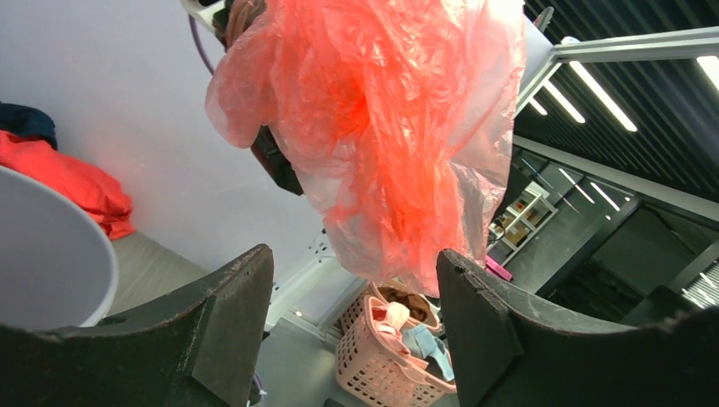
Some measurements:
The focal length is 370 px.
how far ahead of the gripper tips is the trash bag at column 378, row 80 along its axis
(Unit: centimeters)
6.3 centimeters
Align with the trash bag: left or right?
right
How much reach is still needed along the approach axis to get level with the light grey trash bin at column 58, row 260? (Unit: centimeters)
11.8 centimeters
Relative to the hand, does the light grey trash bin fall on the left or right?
left
